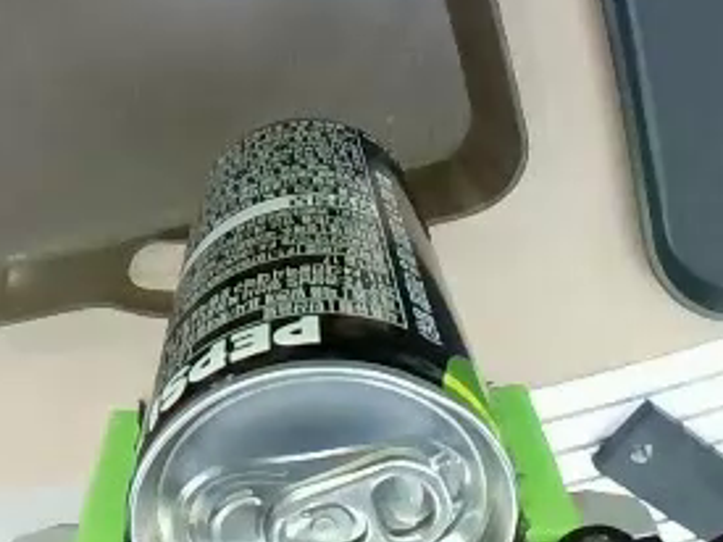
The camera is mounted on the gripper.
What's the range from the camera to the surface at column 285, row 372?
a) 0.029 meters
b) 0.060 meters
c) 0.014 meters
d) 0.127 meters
d
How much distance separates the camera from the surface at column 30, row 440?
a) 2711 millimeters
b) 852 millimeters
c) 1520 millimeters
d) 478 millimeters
d
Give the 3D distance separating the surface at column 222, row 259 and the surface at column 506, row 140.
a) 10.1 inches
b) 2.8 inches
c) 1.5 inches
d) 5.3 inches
a
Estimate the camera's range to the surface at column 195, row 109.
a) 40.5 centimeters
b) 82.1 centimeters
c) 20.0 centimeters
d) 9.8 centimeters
a
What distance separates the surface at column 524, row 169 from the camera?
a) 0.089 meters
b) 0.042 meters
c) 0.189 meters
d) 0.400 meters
d
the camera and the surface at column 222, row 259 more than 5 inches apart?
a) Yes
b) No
a
